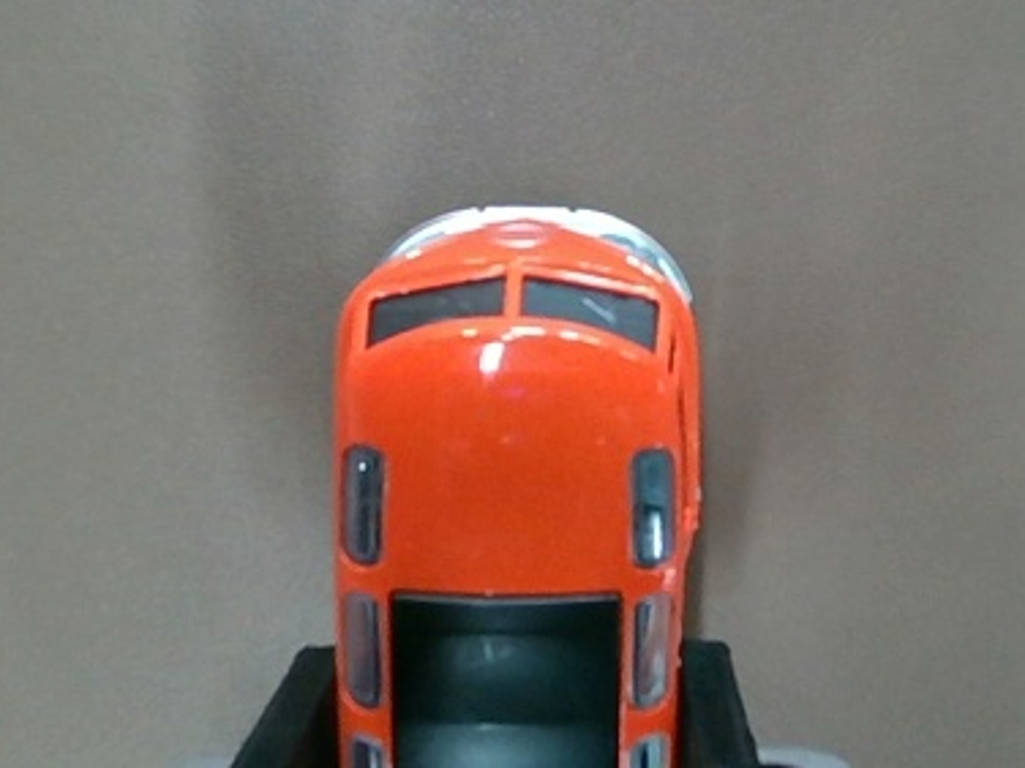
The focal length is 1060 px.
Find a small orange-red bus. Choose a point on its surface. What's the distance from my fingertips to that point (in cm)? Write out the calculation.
Where the fingertips would meet: pixel (514, 699), depth ≈ 16.4 cm
Small orange-red bus: pixel (513, 344), depth ≈ 12.1 cm
Ahead = object depth - fingertip depth = 12.1 - 16.4 = -4.3 cm
Right of the fingertips ≈ 0.3 cm
Down from the fingertips ≈ -5.7 cm
Total distance = sqrt(ahead^2 + right^2 + down^2) = sqrt((-4.3)^2 + 0.3^2 + (-5.7)^2) = 7.1 cm
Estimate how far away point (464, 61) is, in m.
0.169
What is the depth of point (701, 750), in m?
0.127
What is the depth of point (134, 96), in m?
0.169
